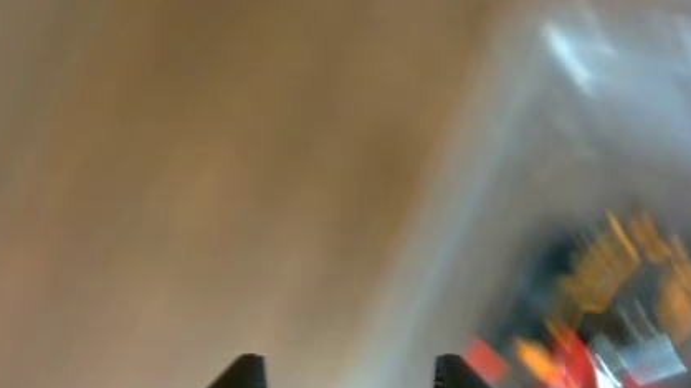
(1) Is distance camera to the spot at pixel [665, 154] smaller than 40 cm? Answer yes or no.
Solution: yes
(2) How far does the camera sit from the spot at pixel [328, 354]?
Solution: The camera is 34.2 cm from the spot at pixel [328, 354].
(3) How far away from the viewer does the spot at pixel [533, 58] sit?
Solution: That's 32.0 cm.
(4) depth from camera for the spot at pixel [367, 167]
Solution: That's 34.8 cm.
(5) Calculate the distance from the spot at pixel [665, 154] to the spot at pixel [495, 349].
Solution: Around 14.4 cm, point to point.
(6) how far away is the spot at pixel [108, 283] from the camera in this shot
Solution: Maybe 40.7 cm.
(7) Checking: how far is the spot at pixel [432, 339] from my camera right now?
Solution: Looks like 32.1 cm.
